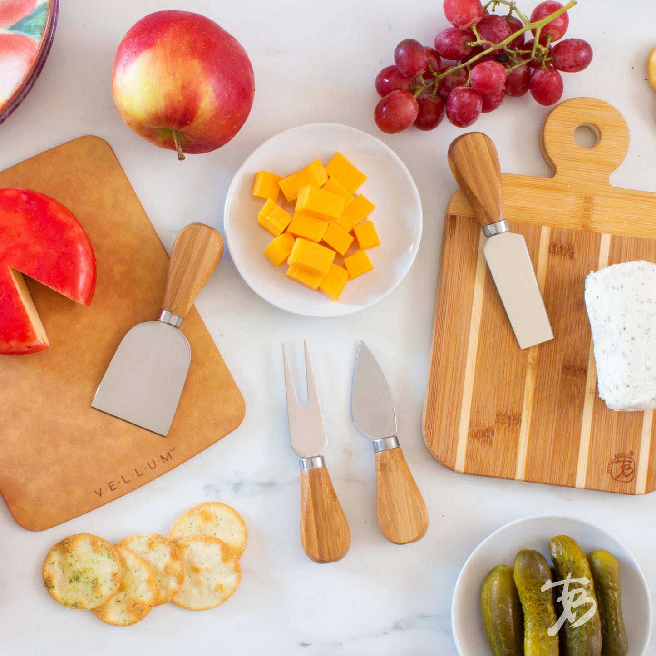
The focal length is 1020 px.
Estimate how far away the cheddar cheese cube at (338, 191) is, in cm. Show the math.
Edge pixels: (326, 182), (350, 202)
True span ≈ 2.0 cm
Span in pixels = √((350 - 326)² + (202 - 182)²) = 31 px
Distance = focal length × true span / span in pixels = 1020 × 2.0 / 31 = 65.8 cm
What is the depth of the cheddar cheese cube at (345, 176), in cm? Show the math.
Edge pixels: (330, 160), (359, 186)
True span ≈ 2.5 cm
Span in pixels = √((359 - 330)² + (186 - 160)²) = 39 px
Distance = focal length × true span / span in pixels = 1020 × 2.5 / 39 = 65.4 cm
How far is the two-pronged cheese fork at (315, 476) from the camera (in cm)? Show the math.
Edge pixels: (303, 342), (328, 562)
True span ≈ 14.0 cm
Span in pixels = √((328 - 303)² + (562 - 342)²) = 221 px
Distance = focal length × true span / span in pixels = 1020 × 14.0 / 221 = 64.6 cm
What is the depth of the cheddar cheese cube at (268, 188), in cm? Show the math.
Edge pixels: (270, 172), (263, 199)
True span ≈ 1.7 cm
Span in pixels = √((270 - 263)² + (199 - 172)²) = 28 px
Distance = focal length × true span / span in pixels = 1020 × 1.7 / 28 = 61.9 cm
